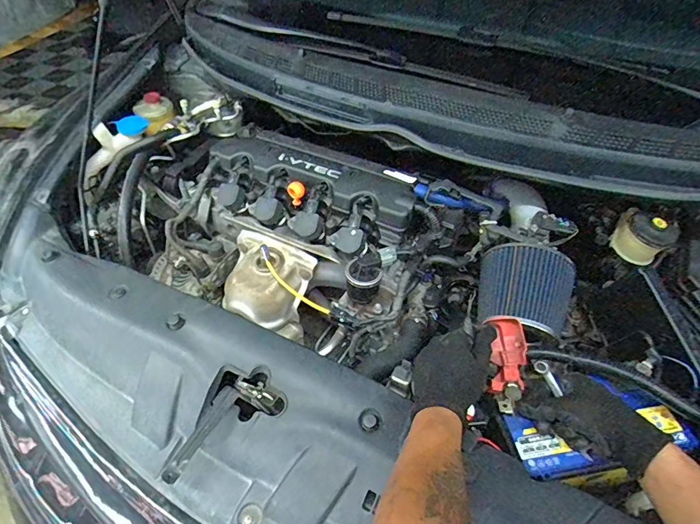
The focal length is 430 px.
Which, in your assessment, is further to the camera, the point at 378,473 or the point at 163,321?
the point at 163,321

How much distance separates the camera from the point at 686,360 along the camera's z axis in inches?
22.72

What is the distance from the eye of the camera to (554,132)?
2.200ft

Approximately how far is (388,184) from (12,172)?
28.75 inches

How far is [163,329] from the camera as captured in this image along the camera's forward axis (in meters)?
0.647

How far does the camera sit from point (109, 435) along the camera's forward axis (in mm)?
617

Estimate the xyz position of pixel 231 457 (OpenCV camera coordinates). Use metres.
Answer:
(-0.158, 0.260, 0.575)

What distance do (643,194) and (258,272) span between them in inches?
24.54

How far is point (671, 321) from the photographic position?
1.952ft

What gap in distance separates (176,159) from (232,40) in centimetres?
28.6

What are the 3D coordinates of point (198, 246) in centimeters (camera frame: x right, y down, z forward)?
(-30.1, -3.1, 86.2)

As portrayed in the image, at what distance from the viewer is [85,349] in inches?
26.68

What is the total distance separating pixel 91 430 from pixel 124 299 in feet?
0.642

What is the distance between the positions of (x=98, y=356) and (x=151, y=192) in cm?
47.0

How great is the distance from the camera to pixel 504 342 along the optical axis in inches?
23.29

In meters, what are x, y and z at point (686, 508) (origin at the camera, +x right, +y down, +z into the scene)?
(0.323, 0.237, 0.415)

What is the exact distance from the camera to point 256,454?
55.9 cm

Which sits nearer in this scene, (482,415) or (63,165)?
(482,415)

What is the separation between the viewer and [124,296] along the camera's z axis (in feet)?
2.267

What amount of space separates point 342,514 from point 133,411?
13.00 inches

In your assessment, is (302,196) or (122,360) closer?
(122,360)

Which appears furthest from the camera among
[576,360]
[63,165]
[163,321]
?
[63,165]

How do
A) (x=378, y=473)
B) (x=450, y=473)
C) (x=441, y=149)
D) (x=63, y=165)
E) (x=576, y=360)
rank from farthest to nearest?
(x=63, y=165) → (x=441, y=149) → (x=576, y=360) → (x=378, y=473) → (x=450, y=473)
